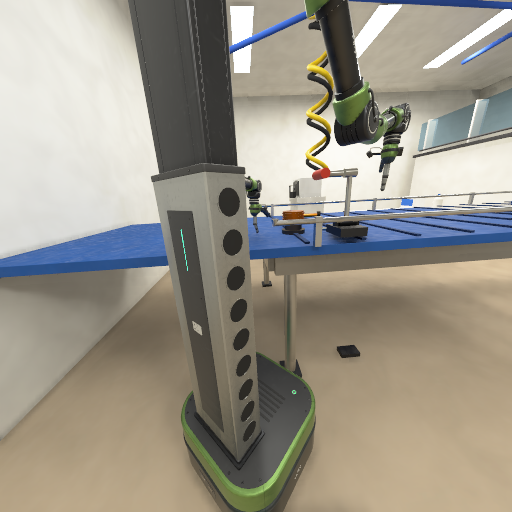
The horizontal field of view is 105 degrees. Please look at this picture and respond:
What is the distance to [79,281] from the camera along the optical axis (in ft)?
4.908

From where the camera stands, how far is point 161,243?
3.884 ft

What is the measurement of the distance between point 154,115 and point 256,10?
364.5 cm

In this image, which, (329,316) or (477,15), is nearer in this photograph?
(329,316)

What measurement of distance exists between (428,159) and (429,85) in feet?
6.209

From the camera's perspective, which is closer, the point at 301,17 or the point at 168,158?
the point at 168,158

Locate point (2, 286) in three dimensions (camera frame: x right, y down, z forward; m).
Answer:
(-1.327, 0.160, 1.026)

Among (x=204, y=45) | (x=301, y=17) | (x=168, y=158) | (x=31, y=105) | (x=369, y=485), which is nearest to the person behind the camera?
(x=204, y=45)

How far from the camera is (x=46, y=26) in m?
1.373

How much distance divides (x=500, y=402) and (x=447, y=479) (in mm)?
596

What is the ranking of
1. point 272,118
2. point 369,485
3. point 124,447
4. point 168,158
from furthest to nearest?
point 272,118, point 124,447, point 369,485, point 168,158

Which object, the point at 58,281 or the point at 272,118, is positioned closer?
the point at 58,281

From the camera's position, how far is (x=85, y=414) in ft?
3.529

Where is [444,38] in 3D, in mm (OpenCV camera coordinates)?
(3179, -3668, 3306)

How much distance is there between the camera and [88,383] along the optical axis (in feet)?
4.136

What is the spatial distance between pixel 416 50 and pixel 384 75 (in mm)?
774

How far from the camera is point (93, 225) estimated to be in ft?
5.491

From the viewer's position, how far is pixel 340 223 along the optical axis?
3.371 ft

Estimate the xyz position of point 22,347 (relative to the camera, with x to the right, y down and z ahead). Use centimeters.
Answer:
(-130.5, 51.2, 109.6)

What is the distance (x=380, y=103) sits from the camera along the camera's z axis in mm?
5115

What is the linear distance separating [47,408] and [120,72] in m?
3.181

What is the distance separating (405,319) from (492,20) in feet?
15.907

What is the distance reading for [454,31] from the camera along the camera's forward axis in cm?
316.7
